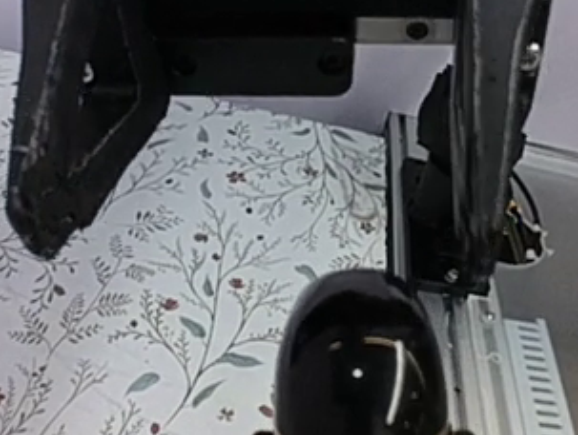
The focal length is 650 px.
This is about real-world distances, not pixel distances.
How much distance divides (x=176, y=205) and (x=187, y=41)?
395mm

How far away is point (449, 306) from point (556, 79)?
0.37 m

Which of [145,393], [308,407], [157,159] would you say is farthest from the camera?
[157,159]

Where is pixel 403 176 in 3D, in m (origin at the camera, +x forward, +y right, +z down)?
(0.641, 0.114, -0.040)

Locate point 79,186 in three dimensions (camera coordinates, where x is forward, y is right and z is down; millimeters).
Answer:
(120, -40, -5)

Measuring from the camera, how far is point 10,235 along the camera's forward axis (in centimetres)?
47.4

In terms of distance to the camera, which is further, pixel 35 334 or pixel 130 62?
pixel 35 334

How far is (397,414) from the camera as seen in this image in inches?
2.98

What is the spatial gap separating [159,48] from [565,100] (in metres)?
0.68

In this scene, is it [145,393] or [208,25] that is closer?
[208,25]

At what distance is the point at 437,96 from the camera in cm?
50.4

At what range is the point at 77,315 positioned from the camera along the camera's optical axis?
428mm

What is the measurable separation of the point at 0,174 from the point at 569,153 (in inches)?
25.50

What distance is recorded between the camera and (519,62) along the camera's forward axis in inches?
3.77

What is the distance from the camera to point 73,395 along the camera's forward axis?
1.234 feet

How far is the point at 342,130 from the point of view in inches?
28.07

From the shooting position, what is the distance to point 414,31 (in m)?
0.16

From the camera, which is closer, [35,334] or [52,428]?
[52,428]

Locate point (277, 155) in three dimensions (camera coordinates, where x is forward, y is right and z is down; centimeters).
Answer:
(64.5, -1.1, -6.1)

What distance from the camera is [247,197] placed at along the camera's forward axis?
1.890 feet

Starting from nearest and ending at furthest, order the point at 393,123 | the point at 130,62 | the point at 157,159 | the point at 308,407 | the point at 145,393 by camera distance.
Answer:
the point at 308,407 < the point at 130,62 < the point at 145,393 < the point at 157,159 < the point at 393,123

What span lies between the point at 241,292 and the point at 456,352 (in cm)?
16.3

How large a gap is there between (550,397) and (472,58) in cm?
40.5
